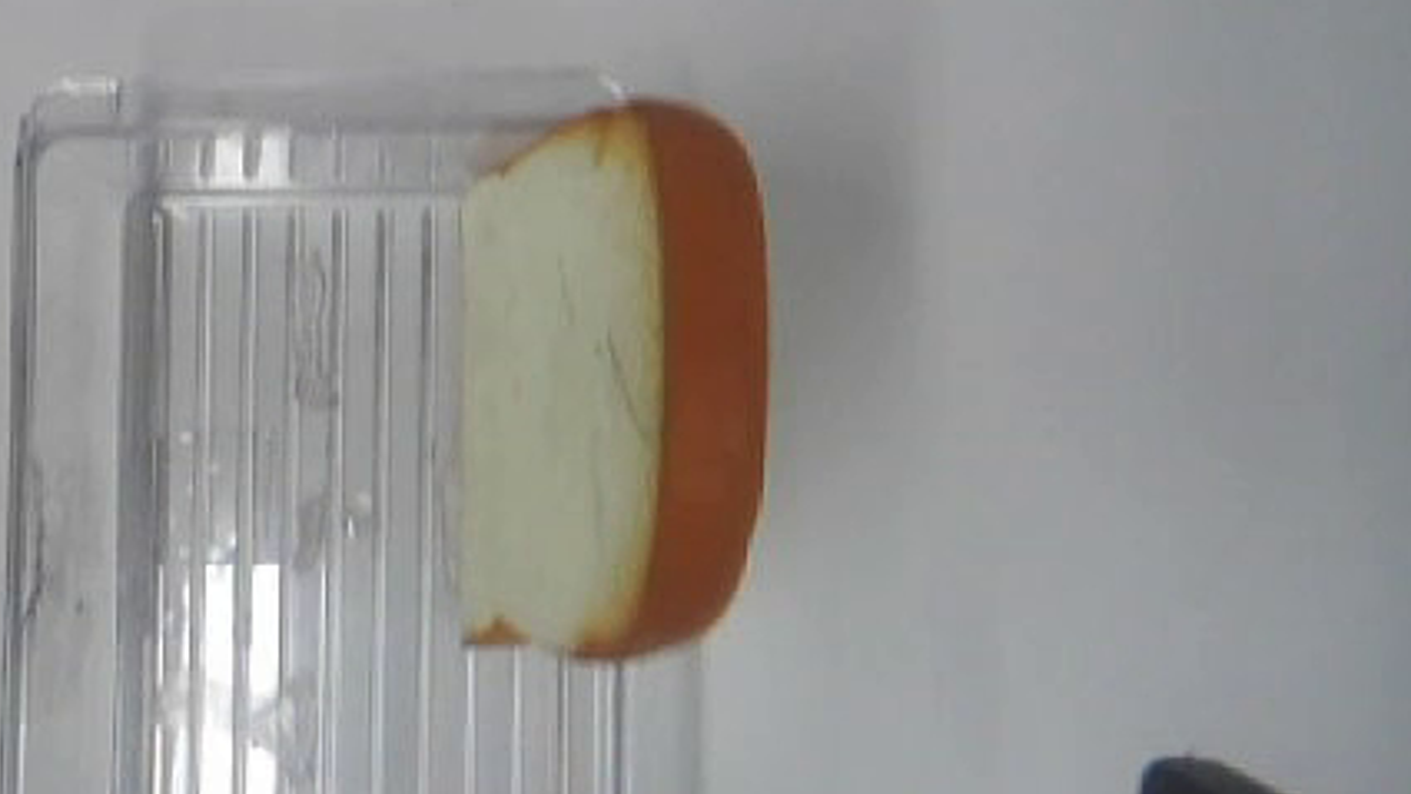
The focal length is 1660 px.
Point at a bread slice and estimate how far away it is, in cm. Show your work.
Position in the image: (615, 240)
Edge pixels: (610, 656), (616, 111)
Apparent span = √((616 - 610)² + (656 - 111)²) = 545 px
Actual span ≈ 9.4 cm
Distance from the camera = focal length × actual span / apparent span = 1660 × 9.4 / 545 = 28.6 cm
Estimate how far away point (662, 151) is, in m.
0.272
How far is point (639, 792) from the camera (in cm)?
38.7
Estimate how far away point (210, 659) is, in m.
0.400
